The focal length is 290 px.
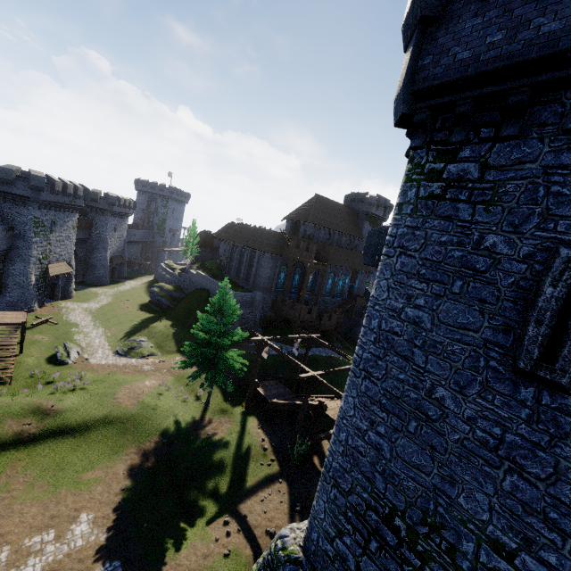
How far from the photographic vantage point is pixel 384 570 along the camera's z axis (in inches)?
290

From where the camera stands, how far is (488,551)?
5.76m

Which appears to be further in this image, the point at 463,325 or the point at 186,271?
the point at 186,271

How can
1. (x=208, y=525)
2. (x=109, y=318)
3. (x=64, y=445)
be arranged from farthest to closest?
(x=109, y=318)
(x=64, y=445)
(x=208, y=525)

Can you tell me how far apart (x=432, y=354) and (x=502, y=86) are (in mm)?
5871

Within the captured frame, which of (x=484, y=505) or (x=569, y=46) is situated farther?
(x=484, y=505)

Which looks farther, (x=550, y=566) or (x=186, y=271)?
(x=186, y=271)

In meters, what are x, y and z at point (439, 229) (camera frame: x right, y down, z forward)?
(3.75, -1.36, 6.95)

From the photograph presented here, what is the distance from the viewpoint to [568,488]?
4.98 m

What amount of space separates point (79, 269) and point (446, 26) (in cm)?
6313

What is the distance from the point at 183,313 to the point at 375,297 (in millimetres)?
39059

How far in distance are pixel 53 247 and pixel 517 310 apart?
164 feet

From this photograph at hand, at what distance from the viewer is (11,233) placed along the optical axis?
33.8 meters

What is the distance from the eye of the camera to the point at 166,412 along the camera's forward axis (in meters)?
22.4

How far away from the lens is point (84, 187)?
43.0 meters

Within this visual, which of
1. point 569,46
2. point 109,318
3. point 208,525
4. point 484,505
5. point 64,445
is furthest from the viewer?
point 109,318

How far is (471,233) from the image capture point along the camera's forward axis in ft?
21.1

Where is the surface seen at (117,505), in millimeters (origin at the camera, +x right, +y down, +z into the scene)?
(-9025, 11801, 15320)

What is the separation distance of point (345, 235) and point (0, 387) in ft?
161

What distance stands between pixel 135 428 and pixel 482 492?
21.7 m

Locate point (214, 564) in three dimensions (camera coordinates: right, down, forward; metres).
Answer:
(-3.27, 12.86, 13.17)

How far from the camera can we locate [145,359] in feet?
103

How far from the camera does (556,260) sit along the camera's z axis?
5172 mm
